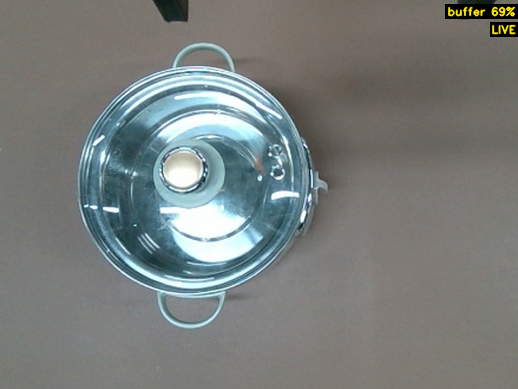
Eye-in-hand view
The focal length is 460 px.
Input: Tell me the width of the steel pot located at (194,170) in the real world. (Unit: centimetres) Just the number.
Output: 24.2
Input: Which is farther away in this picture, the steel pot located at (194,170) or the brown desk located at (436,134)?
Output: brown desk
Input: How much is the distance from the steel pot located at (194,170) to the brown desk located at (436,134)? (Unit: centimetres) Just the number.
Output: 35.3
